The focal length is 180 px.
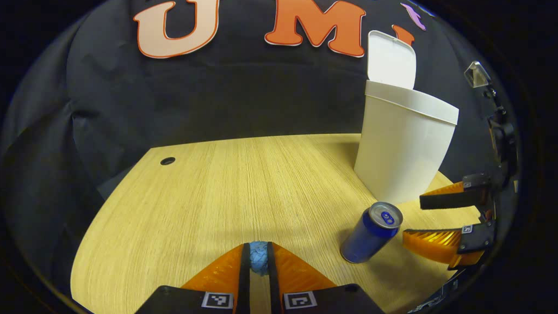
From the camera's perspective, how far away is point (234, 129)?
0.572 m

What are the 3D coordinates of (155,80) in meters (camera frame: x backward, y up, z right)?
(-0.401, 0.292, -0.377)

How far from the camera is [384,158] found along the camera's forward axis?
0.969ft

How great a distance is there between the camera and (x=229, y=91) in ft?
1.646

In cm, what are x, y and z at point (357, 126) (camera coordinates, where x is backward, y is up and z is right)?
(-65.3, 14.4, 32.0)

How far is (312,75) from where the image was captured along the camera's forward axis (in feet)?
1.718

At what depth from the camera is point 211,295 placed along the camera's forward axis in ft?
0.161

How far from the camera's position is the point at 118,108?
1.281ft

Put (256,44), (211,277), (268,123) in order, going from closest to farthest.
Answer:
(211,277) → (256,44) → (268,123)

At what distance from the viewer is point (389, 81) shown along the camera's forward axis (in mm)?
531

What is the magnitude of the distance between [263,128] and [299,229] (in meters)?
0.420

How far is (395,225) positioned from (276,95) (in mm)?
520

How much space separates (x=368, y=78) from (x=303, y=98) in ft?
0.905

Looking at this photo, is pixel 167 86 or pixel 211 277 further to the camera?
pixel 167 86

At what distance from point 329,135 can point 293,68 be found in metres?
0.304

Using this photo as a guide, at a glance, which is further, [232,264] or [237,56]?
[237,56]

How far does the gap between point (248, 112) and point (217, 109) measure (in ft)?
0.333

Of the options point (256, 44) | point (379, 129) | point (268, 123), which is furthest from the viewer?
point (268, 123)

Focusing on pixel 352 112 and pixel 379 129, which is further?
pixel 352 112

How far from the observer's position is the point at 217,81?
1.547 feet

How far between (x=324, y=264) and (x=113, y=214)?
0.437 metres

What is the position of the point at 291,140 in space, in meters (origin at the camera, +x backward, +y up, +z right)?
(-0.579, 0.062, 0.042)

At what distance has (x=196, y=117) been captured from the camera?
20.44 inches
